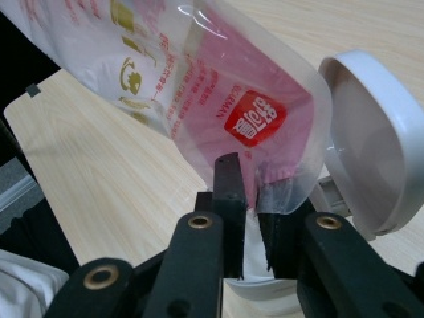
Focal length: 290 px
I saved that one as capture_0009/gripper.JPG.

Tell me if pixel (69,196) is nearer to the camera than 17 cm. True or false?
false
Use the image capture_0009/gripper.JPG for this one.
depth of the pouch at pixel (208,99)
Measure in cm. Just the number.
10.8
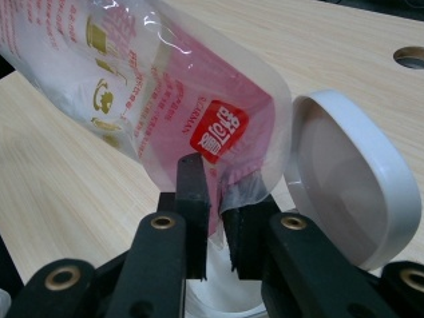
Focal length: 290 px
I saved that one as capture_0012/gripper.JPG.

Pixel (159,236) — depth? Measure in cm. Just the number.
6.6
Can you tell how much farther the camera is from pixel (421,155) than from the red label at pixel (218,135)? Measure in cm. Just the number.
21.0
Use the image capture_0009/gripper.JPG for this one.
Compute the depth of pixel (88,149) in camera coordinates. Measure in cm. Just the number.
41.7
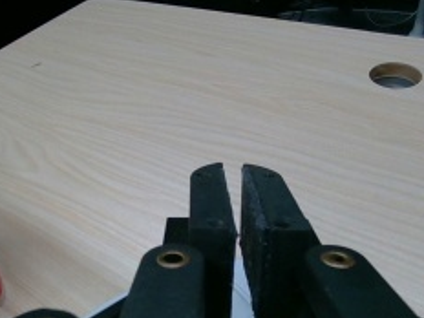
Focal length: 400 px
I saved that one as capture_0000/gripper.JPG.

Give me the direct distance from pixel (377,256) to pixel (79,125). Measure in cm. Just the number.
32.0
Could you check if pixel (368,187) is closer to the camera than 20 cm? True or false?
false
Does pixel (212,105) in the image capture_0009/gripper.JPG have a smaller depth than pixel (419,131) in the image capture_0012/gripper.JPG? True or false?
true
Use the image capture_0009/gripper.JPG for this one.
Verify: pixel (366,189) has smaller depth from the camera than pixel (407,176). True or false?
false
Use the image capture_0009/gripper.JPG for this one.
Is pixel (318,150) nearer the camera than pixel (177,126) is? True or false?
true
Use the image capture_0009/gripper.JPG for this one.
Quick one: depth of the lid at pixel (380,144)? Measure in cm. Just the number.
11.0
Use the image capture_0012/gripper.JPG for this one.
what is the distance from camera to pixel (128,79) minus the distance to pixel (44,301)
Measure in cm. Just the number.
6.4
